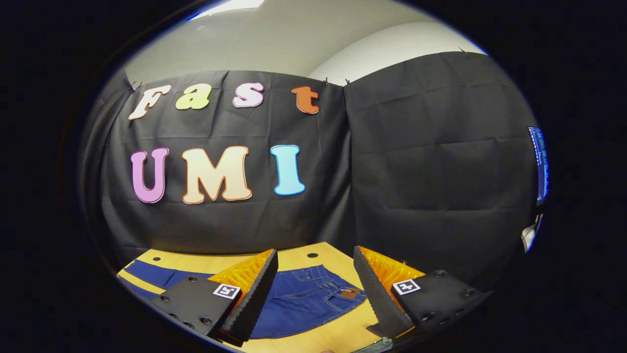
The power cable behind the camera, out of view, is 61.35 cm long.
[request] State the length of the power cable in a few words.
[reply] 61.35 cm
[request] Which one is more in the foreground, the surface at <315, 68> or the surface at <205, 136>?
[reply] the surface at <205, 136>
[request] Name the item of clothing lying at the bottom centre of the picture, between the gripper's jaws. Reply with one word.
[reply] jeans
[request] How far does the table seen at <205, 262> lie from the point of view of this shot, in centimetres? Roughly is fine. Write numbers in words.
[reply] fifty centimetres
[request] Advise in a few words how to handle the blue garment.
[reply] Grip an edge, lift gently
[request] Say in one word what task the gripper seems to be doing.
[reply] folding
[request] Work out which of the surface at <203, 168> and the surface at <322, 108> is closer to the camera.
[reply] the surface at <203, 168>
